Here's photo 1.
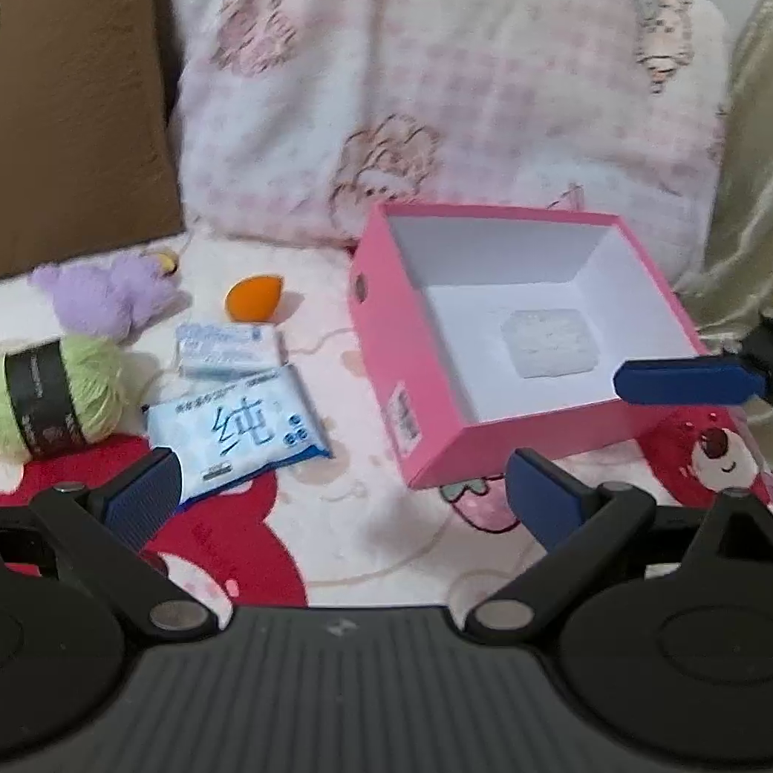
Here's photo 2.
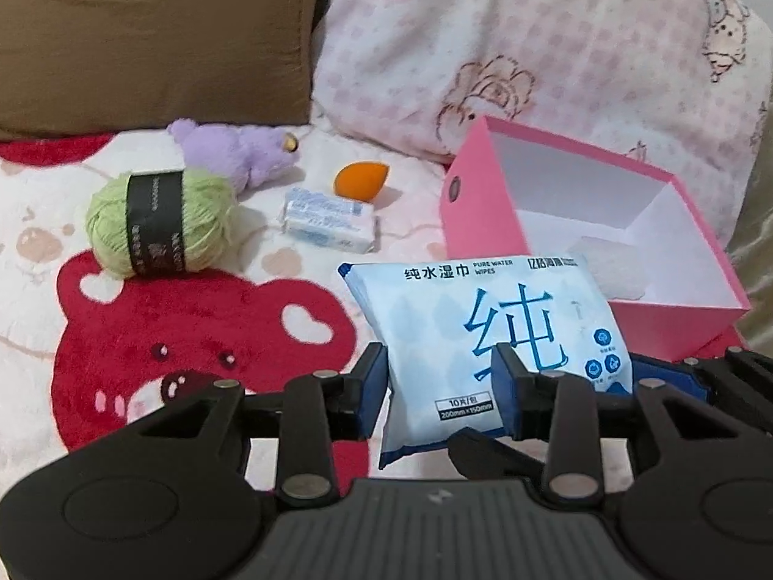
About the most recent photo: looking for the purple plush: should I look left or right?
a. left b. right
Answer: a
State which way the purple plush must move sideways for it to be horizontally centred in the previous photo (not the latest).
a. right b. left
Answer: a
